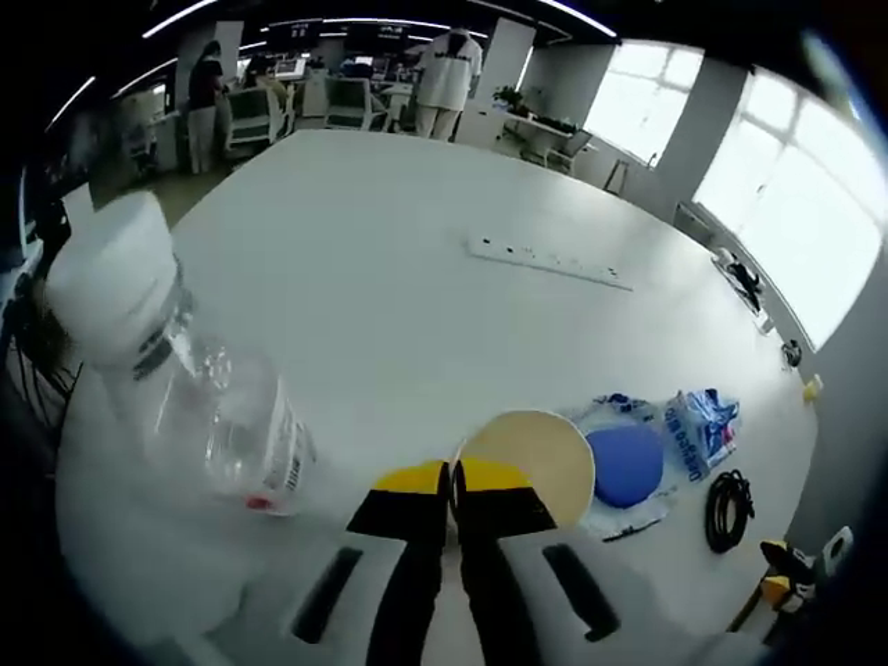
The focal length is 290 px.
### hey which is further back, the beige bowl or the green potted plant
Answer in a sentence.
The green potted plant is more distant.

